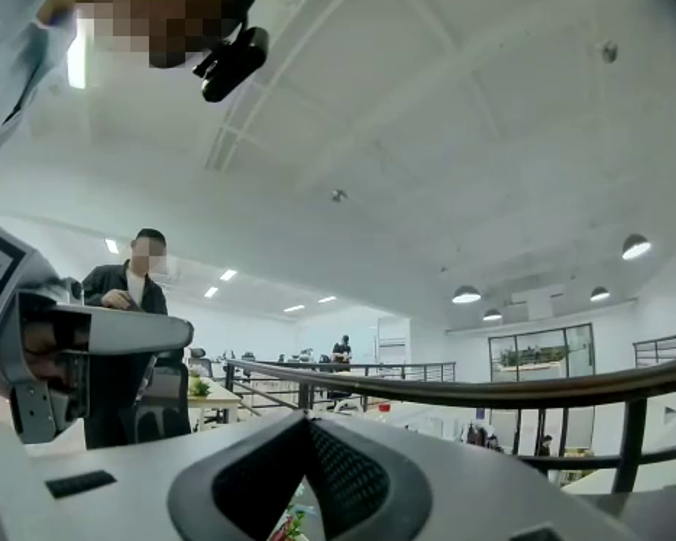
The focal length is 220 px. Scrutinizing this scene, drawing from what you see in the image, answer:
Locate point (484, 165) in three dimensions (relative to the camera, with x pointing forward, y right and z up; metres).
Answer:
(2.819, 2.091, 1.526)

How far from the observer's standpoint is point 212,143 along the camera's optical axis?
2.258 metres

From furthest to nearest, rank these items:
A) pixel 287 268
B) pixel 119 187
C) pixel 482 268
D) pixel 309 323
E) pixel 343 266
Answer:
pixel 309 323
pixel 482 268
pixel 343 266
pixel 287 268
pixel 119 187

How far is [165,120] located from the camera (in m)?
1.863

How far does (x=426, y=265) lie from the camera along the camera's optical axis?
5.522 metres

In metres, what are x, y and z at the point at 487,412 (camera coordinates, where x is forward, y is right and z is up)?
(5.930, 5.291, -4.592)

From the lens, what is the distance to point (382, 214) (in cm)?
396.3

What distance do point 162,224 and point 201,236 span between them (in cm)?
49.0

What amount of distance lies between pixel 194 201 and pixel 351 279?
2736 mm

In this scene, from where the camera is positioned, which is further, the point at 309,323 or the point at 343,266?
the point at 309,323

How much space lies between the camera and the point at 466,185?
10.492 feet

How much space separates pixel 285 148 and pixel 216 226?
4.440 feet

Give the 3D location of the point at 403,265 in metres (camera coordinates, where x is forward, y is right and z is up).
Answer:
(5.010, 1.483, 0.131)

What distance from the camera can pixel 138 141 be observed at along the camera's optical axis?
1942mm

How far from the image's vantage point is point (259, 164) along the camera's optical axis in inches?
112.12

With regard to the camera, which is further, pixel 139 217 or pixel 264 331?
pixel 264 331

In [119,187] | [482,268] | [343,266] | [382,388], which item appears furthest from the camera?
[482,268]

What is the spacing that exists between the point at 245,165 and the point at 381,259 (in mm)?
3013

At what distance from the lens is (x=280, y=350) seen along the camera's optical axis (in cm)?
560.7

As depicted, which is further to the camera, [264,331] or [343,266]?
[264,331]

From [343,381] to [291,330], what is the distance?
208.38 inches

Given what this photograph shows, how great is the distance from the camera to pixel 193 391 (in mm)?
1174

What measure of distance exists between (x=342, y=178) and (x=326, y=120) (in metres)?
0.954
